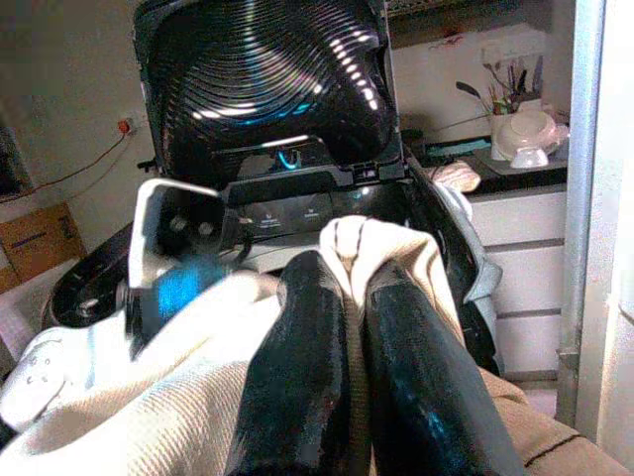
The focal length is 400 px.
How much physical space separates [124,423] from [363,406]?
0.04 m

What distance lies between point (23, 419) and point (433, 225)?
0.48m

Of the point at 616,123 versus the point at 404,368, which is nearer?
the point at 404,368

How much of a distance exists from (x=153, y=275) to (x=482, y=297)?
0.35 m

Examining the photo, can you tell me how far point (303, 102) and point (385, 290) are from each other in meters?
0.69

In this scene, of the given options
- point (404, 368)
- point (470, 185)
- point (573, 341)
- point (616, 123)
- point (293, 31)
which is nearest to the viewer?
point (404, 368)

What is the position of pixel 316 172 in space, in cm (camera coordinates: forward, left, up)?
(79.2, -0.2, 11.6)

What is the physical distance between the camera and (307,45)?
2.290 ft

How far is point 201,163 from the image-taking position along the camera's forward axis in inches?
31.86

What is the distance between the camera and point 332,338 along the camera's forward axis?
0.07 metres

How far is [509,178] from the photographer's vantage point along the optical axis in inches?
38.45

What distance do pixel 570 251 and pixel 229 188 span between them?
0.64 meters

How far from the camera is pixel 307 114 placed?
0.73 metres

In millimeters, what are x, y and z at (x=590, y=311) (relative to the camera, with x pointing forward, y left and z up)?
(339, -235, -69)

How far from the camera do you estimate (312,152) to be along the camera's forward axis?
772mm

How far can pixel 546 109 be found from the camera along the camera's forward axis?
1364mm

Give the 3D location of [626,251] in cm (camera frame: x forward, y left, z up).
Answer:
(29.0, -22.6, -1.5)

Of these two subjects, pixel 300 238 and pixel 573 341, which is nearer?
pixel 573 341

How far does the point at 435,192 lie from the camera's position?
62.0cm

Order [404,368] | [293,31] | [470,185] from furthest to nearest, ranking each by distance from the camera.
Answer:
[470,185] > [293,31] > [404,368]

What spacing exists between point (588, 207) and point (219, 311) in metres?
0.32

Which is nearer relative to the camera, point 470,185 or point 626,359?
point 626,359

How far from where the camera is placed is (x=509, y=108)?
1369mm
